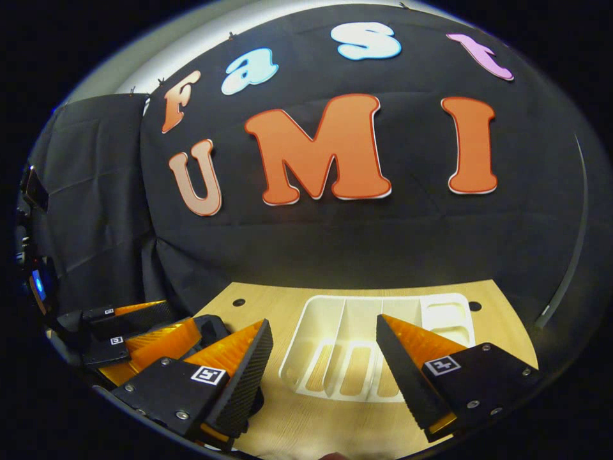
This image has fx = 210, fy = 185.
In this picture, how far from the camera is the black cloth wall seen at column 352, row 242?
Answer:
Estimated at 58.7 cm.
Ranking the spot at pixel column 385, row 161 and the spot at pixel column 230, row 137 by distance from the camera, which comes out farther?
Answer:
Looks like the spot at pixel column 230, row 137.
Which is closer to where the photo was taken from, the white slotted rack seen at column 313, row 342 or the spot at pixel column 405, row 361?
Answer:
The closer one is the spot at pixel column 405, row 361.
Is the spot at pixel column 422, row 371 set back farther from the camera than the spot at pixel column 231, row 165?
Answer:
no
